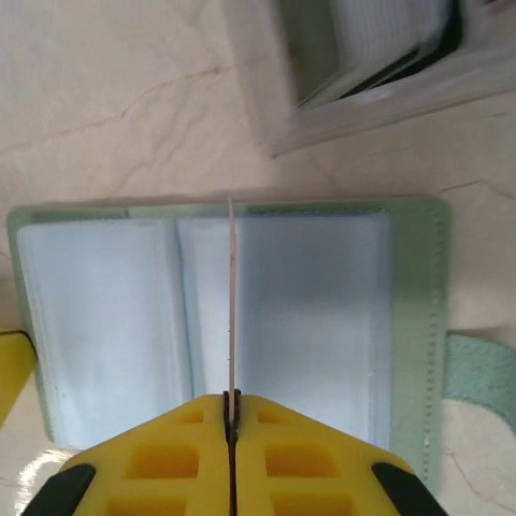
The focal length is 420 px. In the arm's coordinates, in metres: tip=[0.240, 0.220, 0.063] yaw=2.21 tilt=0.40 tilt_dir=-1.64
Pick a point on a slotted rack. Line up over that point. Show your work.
Slotted rack: at (370, 65)
Going straight down, the gripper lands at: (279, 330)
Gap right in the image: about 0.026 m
Gap up in the image: about 0.070 m
Image right, in the arm's axes = (cos(yaw), sin(yaw)) = (cos(2.21), sin(2.21)) = (-0.597, 0.803)
Image up, in the arm's axes = (-sin(yaw), cos(yaw)) = (-0.803, -0.597)
Move = gap right * image right + gap up * image up = 0.026 * (-0.597, 0.803) + 0.070 * (-0.803, -0.597) = (-0.072, -0.021) m
Target = tip + move = (0.240, 0.220) + (-0.072, -0.021) = (0.168, 0.199) m
Distance to move = sqrt((-0.072)^2 + (-0.021)^2) = 0.075 m
Lined up before moving (within 0.02 m)? 0.075 >= 0.02, so no
